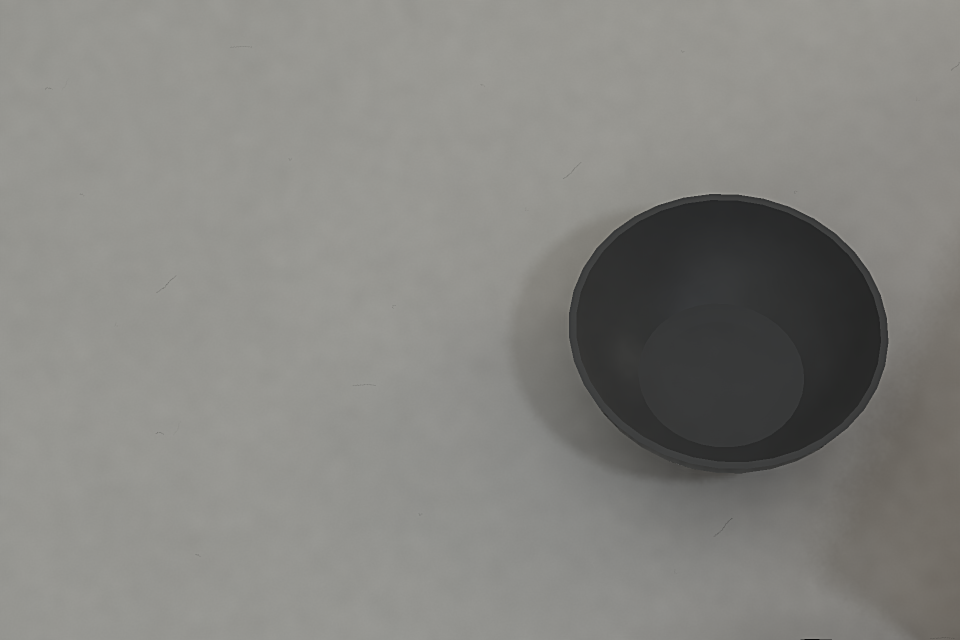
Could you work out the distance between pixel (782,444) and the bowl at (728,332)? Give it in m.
0.06 m

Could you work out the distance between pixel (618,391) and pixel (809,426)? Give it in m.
0.08 m

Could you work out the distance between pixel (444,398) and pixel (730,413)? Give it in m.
0.12 m

